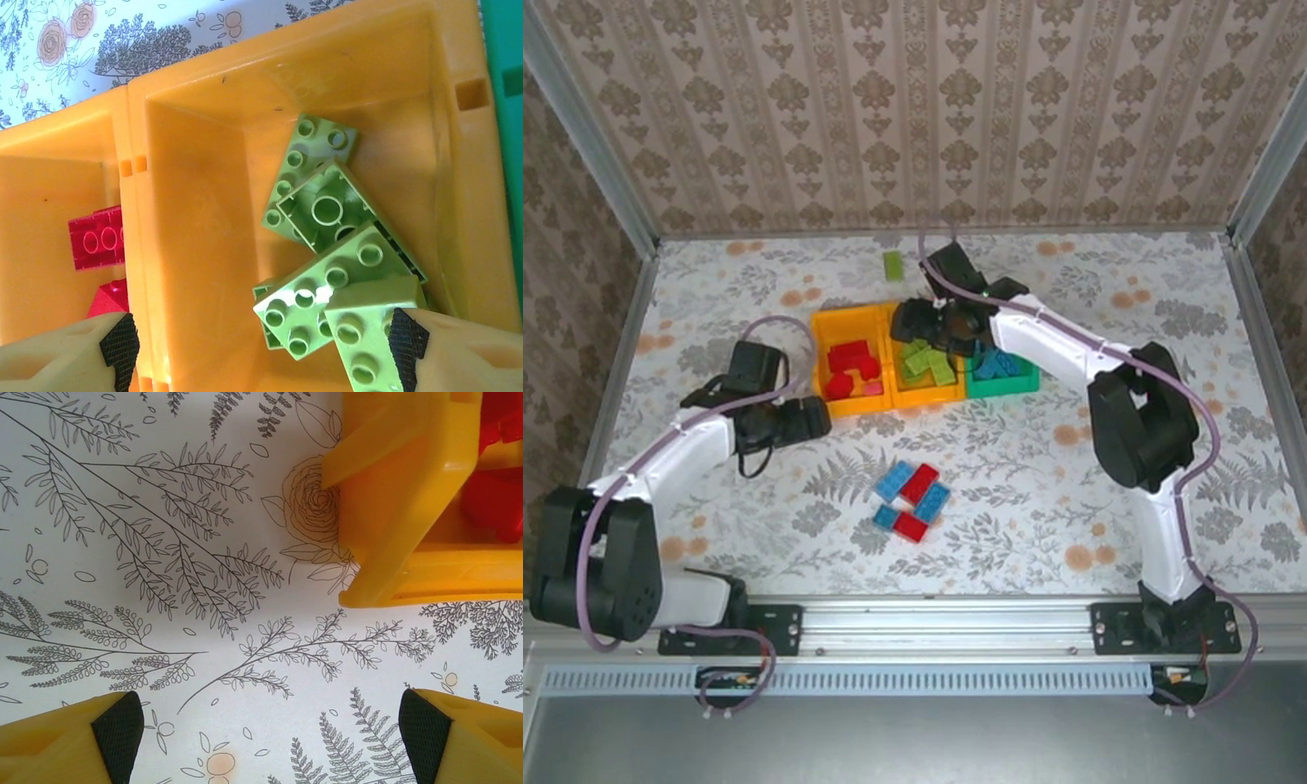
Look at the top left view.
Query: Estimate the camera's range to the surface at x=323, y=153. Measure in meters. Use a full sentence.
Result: The distance from the camera to the surface at x=323, y=153 is 0.168 meters.
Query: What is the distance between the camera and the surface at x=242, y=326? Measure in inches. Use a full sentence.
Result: The estimated depth of the surface at x=242, y=326 from the camera is 6.8 inches.
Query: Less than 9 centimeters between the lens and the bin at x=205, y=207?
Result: no
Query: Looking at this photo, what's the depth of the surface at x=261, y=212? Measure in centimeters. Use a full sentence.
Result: The surface at x=261, y=212 lies at roughly 19.3 centimeters from the camera.
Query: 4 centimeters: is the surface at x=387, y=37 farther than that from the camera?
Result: yes
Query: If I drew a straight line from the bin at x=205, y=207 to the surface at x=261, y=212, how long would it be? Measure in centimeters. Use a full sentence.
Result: The direct distance between the bin at x=205, y=207 and the surface at x=261, y=212 works out to 4.6 centimeters.
